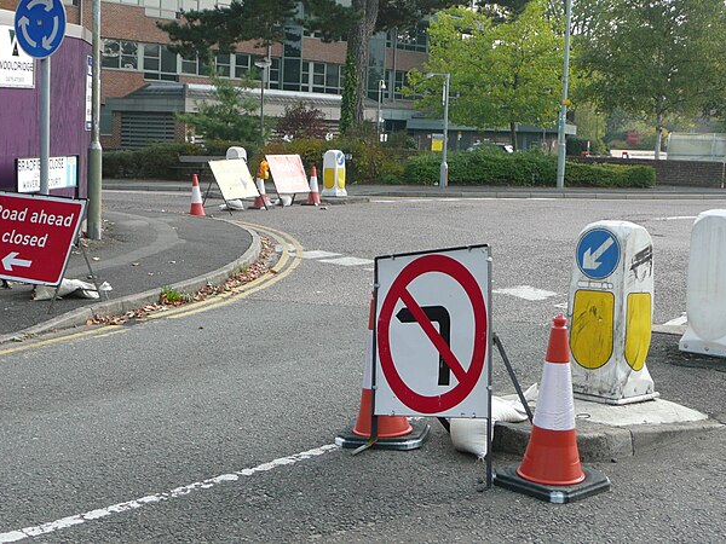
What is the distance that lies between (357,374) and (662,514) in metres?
3.26

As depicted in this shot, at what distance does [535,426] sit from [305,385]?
2.54 meters

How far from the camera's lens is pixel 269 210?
24104mm

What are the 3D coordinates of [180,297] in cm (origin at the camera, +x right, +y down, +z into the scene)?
(-197, 28, 1173)

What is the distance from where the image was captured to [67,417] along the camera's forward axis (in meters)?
6.81

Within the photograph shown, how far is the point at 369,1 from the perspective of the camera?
125 ft

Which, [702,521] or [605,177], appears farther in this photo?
[605,177]

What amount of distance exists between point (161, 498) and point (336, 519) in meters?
0.89

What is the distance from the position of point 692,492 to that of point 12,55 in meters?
10.1

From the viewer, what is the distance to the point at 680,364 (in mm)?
8685

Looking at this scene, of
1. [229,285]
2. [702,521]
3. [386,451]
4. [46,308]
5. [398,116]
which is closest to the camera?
[702,521]

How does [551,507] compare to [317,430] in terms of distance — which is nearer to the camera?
[551,507]

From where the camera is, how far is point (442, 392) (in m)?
5.88

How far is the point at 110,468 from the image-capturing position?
5.77 m

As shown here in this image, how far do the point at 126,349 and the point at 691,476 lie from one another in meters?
4.90

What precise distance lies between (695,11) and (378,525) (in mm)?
38858

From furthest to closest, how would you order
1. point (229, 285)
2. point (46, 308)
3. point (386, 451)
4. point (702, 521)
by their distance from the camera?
point (229, 285) → point (46, 308) → point (386, 451) → point (702, 521)

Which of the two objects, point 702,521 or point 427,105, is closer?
point 702,521

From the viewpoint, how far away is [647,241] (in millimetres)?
7132

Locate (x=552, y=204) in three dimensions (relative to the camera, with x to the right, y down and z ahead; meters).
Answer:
(4.86, -1.72, 28.03)

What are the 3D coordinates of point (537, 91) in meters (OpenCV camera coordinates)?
(8.54, -8.84, 53.31)

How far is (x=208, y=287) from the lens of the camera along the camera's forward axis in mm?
12755

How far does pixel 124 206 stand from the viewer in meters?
25.0
